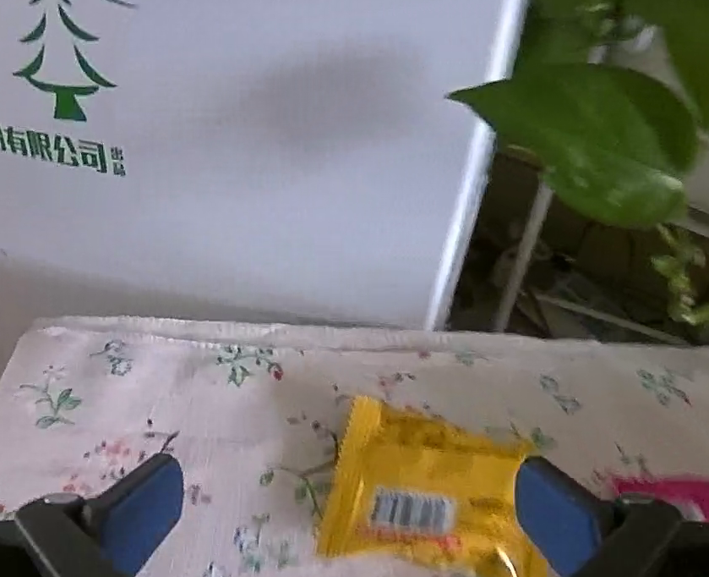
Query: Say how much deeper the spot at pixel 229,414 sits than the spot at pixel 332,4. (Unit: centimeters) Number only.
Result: 4.5
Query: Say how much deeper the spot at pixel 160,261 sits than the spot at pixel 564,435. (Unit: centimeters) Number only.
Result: 5.5
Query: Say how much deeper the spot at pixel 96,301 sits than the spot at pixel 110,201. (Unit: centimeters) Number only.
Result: 5.4
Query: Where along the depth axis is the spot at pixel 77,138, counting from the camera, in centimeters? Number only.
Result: 27.3
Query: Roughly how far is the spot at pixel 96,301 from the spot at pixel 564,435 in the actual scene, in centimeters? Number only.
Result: 26.4
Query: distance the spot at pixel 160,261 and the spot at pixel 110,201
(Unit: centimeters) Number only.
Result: 4.0
